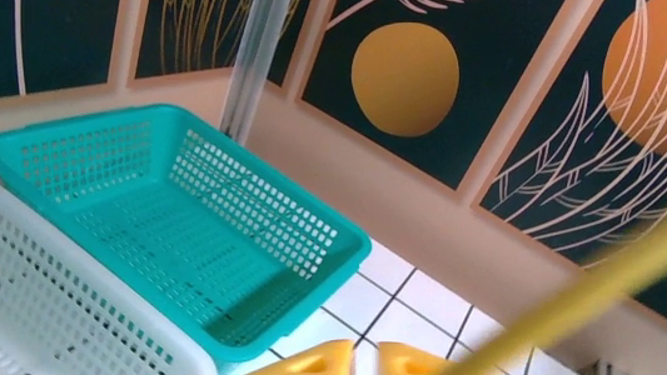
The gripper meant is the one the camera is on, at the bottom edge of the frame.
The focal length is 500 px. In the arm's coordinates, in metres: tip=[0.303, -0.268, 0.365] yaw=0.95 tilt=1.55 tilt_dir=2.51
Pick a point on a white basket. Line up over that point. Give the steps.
White basket: pixel (68, 358)
Spot straight below the gripper: below the image
Offset right in the image ≈ -0.139 m
Offset up in the image ≈ 0.230 m
Image right, in the arm's axes = (cos(yaw), sin(yaw)) = (cos(0.95), sin(0.95)) = (0.582, 0.813)
Image up, in the arm's axes = (-sin(yaw), cos(yaw)) = (-0.813, 0.582)
Move = offset right · image right + offset up · image up = -0.139 · (0.582, 0.813) + 0.230 · (-0.813, 0.582) = (-0.268, 0.021) m
New position = tip + move = (0.303, -0.268) + (-0.268, 0.021) = (0.035, -0.247) m
Distance to move = √((-0.268)² + 0.021²) = 0.269 m
Already lined up (within 0.02 m)? 0.269 ≥ 0.02, so no
